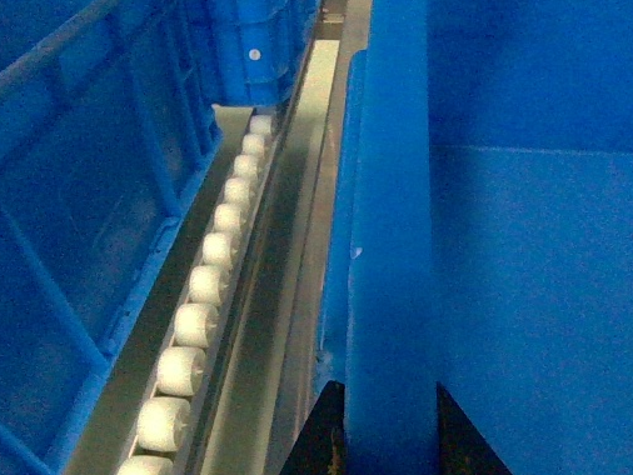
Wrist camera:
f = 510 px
(1) The small blue crate near <64, 173> is the target. Which way does the white roll have to move in the image to reach it, right or left?
Solution: Left.
(2) In the photo, compared with the white roll, is the small blue crate near <64, 173> down or up?
Solution: Up.
(3) Is the white roll wider than what fits between fingers that open to 6.7 cm? Yes or no?
Solution: No.
